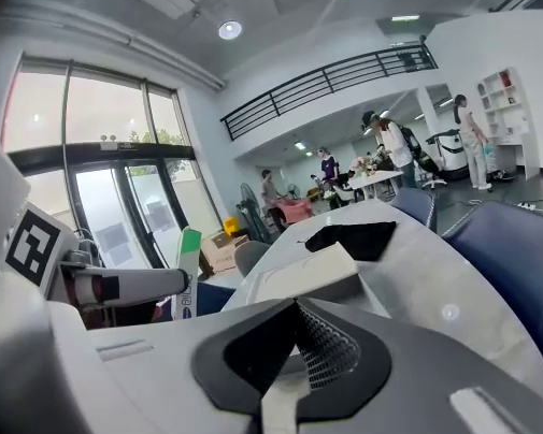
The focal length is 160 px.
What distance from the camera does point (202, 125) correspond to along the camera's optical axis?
3.511 metres

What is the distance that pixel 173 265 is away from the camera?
2.448 m

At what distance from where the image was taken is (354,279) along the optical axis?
27.3 cm

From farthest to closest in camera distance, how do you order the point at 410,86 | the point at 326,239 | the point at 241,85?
the point at 241,85 → the point at 410,86 → the point at 326,239

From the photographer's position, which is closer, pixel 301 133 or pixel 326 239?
pixel 326 239

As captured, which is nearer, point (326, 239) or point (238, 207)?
point (326, 239)

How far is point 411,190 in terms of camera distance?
1.669ft

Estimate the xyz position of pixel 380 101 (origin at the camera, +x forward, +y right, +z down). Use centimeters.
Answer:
(287.4, 248.0, -283.4)

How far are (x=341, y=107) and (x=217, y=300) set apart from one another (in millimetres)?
4161

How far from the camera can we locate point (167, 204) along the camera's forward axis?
267.9cm

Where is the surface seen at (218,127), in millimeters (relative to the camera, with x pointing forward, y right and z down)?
(3989, -1439, -2348)

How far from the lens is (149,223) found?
2.326m

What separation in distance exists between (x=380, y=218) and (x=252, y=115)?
4.352 meters

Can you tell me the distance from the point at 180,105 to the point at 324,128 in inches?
147.12

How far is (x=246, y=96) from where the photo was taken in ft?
12.524

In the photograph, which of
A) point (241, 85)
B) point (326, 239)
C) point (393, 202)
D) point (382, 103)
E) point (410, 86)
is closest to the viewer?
point (326, 239)

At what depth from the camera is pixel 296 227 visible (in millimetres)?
1049

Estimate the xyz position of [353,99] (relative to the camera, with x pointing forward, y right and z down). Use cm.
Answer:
(292.7, 175.2, -271.9)

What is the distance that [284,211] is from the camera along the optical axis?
3.365m

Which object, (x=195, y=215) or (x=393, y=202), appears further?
(x=195, y=215)

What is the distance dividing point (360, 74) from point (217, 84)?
3.748 metres

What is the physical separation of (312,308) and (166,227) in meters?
3.048

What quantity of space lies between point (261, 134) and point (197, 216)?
2.515m
